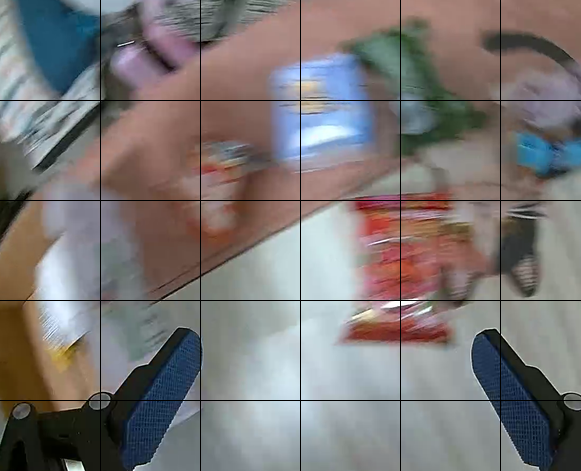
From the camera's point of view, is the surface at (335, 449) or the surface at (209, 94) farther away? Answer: Comparing how far the surface at (209, 94) and the surface at (335, 449) are from the camera, the farther is the surface at (209, 94).
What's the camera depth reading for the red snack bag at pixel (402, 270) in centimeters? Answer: The red snack bag at pixel (402, 270) lies at roughly 22.1cm from the camera.
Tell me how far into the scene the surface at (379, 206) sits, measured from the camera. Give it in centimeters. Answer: The surface at (379, 206) sits 23.6cm from the camera.
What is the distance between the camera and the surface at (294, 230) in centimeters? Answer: The picture puts the surface at (294, 230) at a depth of 27.7cm.
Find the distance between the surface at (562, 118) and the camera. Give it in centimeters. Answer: The camera sees the surface at (562, 118) at a depth of 18.6cm.
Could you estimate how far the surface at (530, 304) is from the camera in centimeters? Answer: Looking through the camera, the surface at (530, 304) is about 21.1cm away.
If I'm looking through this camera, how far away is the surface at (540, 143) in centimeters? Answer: From the viewpoint of this photo, the surface at (540, 143) is 19.5cm away.
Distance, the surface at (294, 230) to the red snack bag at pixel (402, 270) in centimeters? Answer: distance from the surface at (294, 230) to the red snack bag at pixel (402, 270) is roughly 9.8cm
